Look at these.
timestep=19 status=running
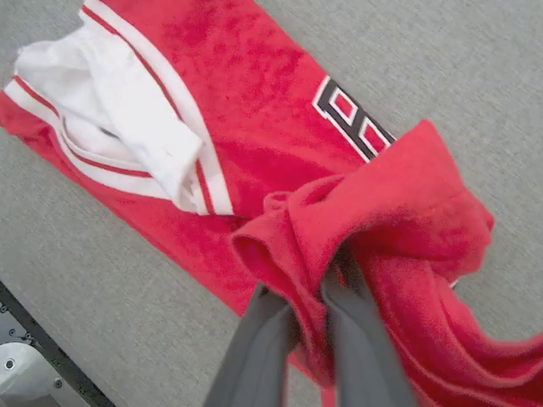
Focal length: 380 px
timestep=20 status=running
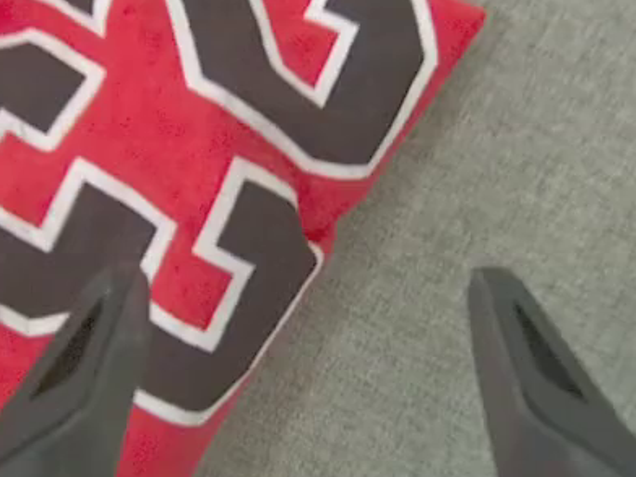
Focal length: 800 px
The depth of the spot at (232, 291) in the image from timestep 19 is 9 inches.
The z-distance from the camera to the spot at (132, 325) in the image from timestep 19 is 9 inches.
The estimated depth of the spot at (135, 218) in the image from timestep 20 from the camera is 5 inches.
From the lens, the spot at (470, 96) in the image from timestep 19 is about 9 inches away.
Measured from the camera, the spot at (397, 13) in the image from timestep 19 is 9 inches away.
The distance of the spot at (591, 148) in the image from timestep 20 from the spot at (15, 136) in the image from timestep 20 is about 4 inches.
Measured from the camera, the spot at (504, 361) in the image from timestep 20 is 4 inches away.
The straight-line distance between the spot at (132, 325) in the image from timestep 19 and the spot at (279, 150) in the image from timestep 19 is 5 inches.
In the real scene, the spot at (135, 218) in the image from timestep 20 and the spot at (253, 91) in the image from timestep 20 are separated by 1 inch, point to point.
